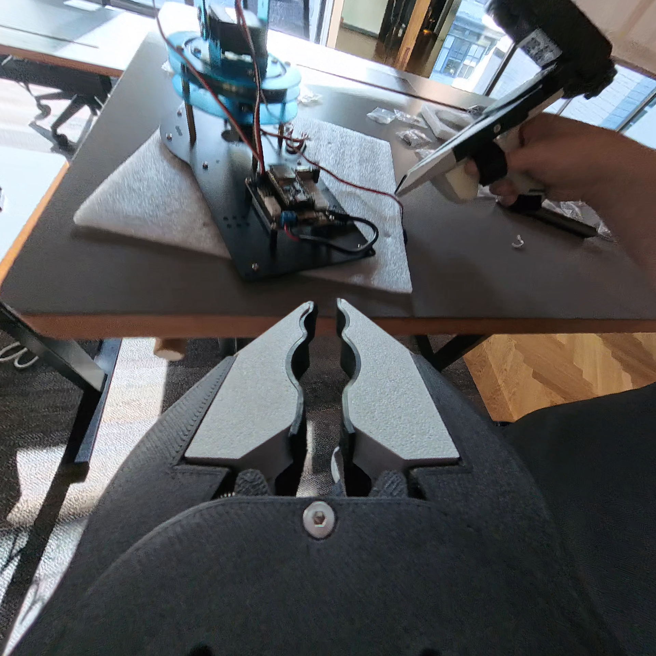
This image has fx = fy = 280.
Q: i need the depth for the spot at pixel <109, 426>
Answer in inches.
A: I'd say 40.2 in.
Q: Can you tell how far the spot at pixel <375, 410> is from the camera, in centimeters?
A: Depth: 7.5 cm.
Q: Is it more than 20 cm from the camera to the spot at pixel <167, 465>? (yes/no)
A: no
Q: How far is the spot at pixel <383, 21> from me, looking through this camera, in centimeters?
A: About 346.7 cm.
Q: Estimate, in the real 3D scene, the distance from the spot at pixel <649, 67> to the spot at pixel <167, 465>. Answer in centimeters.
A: ~588.0 cm
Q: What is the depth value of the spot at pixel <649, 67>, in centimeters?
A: Maybe 325.4 cm.
